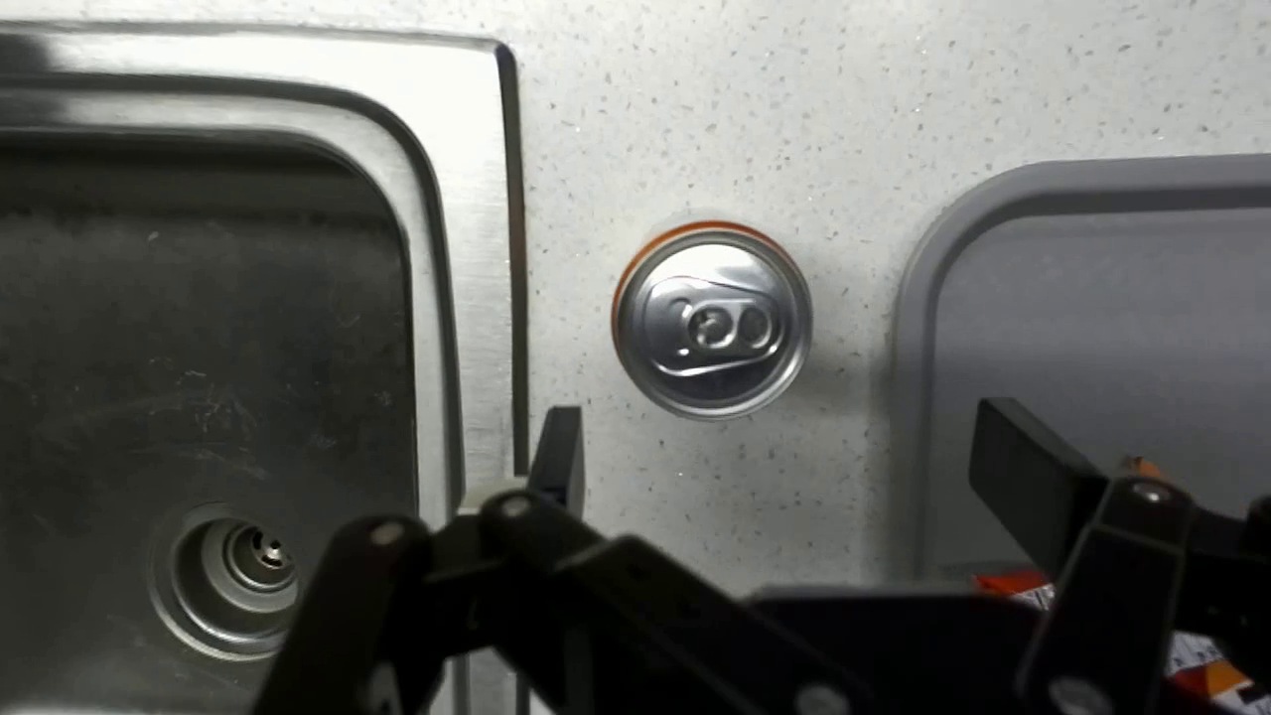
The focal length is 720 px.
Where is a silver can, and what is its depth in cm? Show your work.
Location: (712, 301)
Endpoints: (642, 250), (783, 390)
Apparent size = √((783 - 642)² + (390 - 250)²) = 199 px
Physical size ≈ 5.6 cm
Distance = focal length · physical size / apparent size = 720 · 5.6 / 199 = 20.3 cm
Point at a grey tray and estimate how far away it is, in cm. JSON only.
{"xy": [1083, 309], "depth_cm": 29.3}
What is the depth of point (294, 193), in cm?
41.6
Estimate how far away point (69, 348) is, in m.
0.457
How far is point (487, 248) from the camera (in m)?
0.297
